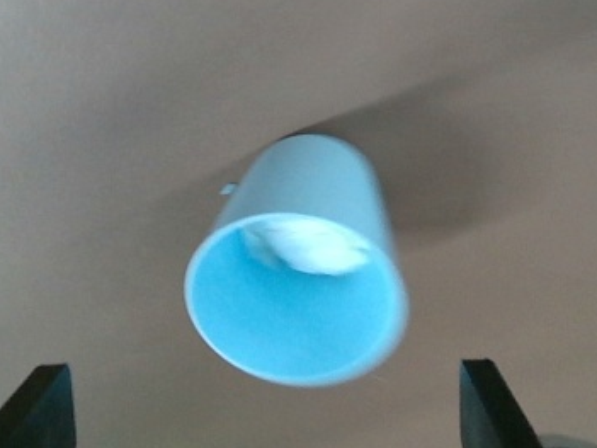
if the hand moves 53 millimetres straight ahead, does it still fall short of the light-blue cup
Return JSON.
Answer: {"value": true}
